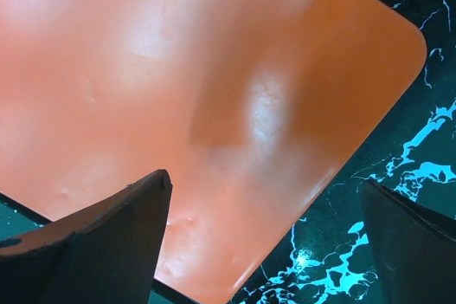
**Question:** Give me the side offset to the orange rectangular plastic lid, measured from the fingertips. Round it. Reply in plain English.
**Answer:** With respect to the gripper tips, the lateral displacement of the orange rectangular plastic lid is 2 centimeters to the left.

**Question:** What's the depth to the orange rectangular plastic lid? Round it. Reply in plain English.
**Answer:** The orange rectangular plastic lid appears at a camera distance of 15 centimeters.

